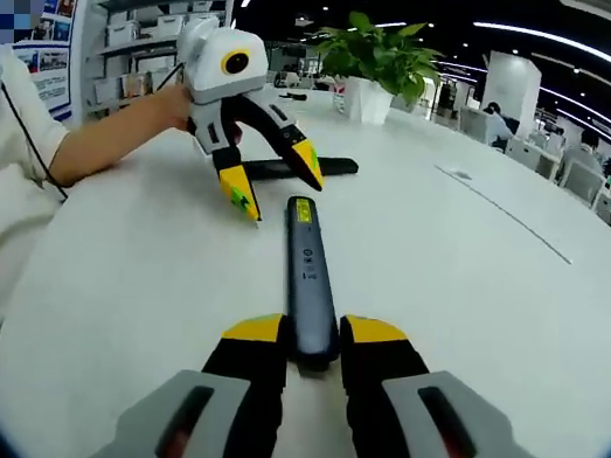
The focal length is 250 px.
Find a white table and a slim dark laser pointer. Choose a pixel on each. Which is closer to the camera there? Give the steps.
White table: at (476, 271), depth ~ 16.8 cm
Slim dark laser pointer: at (306, 271), depth ~ 14.5 cm
Comparison: 14.5 < 16.8
Closer: slim dark laser pointer
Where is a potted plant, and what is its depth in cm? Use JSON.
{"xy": [381, 61], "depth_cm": 50.6}
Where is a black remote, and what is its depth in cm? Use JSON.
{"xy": [340, 166], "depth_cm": 30.4}
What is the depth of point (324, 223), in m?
0.212
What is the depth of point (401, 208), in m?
0.250
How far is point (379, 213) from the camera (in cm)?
23.8
